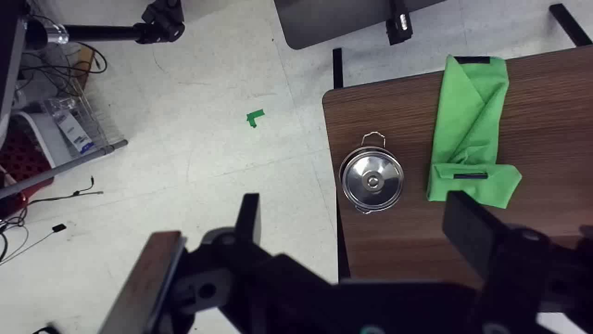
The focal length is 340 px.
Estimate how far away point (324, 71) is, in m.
1.260
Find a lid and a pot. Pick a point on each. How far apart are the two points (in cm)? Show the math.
Lid: pixel (373, 181), depth ≈ 57.1 cm
Pot: pixel (347, 159), depth ≈ 58.4 cm
Difference across the image ≈ 5.6 cm
Depth difference = 58.4 - 57.1 = 1.3 cm
Distance = sqrt(difference across the image^2 + depth difference^2) = sqrt(5.6^2 + 1.3^2) = 5.7 cm
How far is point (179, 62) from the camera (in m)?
1.359
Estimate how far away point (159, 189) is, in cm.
158.8
